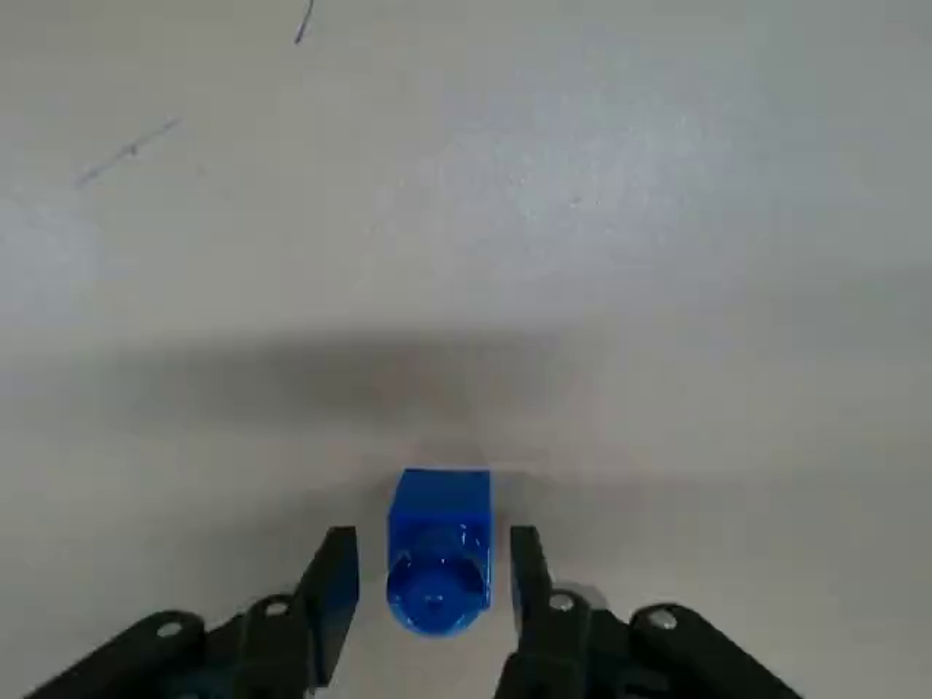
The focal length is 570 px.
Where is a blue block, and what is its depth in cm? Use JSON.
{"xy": [439, 551], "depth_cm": 14.8}
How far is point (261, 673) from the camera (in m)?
0.08
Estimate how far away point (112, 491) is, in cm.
20.1
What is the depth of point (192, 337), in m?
0.19
